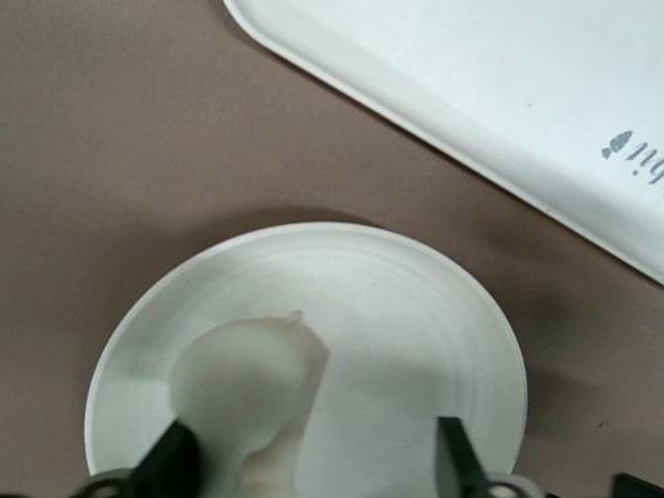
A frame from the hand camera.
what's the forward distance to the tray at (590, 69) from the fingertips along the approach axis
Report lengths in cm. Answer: About 6.9 cm.
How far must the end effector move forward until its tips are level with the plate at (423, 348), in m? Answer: About 0.080 m.
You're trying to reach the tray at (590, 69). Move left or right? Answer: Right.
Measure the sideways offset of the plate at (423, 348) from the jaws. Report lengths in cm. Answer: Right by 4.5 cm.
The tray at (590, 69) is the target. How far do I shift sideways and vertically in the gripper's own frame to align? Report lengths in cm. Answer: Right by 11.4 cm / up by 13.9 cm.
